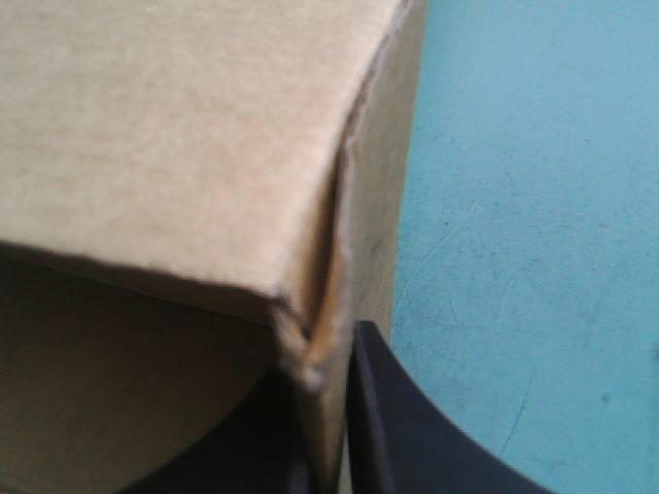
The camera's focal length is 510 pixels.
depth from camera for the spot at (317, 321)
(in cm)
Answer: 9.4 cm
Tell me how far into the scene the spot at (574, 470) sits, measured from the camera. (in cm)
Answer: 21.5 cm
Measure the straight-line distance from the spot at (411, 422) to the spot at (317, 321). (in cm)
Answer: 2.5 cm
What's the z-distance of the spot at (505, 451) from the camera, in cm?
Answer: 22.1 cm
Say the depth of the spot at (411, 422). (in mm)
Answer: 78 mm
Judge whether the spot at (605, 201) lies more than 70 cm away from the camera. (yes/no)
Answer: no
